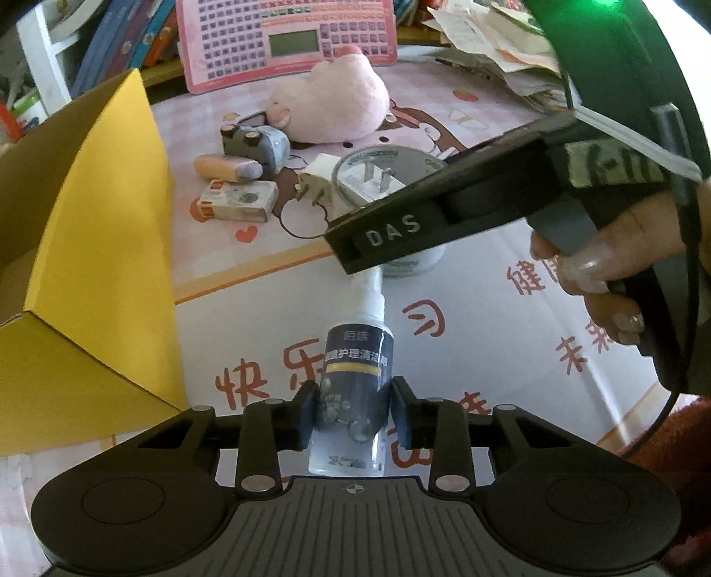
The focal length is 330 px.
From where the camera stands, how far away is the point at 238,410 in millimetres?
163

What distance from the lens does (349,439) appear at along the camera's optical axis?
0.393ft

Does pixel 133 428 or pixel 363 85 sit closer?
pixel 133 428

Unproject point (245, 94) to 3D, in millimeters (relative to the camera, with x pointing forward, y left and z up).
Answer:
(348, 143, 274)

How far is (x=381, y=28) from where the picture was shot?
1.219 ft

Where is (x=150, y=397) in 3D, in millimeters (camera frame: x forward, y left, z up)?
(123, 92, -41)

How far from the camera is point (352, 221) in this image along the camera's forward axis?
112 mm

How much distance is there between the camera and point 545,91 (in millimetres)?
345

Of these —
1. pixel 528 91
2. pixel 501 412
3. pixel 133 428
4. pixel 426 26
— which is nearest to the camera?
pixel 501 412

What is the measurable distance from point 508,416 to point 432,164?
6.93 inches

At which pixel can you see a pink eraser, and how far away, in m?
(227, 167), 0.220 m

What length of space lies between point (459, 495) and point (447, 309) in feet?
0.50

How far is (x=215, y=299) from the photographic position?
0.20 metres

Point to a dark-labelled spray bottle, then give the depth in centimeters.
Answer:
(356,369), 13.7 centimeters

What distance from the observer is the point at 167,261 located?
19.8cm

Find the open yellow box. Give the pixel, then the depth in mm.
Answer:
(89, 266), 93 mm

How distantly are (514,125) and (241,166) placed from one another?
330mm

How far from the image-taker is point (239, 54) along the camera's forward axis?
0.34 metres

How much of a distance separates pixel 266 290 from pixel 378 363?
0.10 metres

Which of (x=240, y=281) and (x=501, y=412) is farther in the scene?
(x=240, y=281)
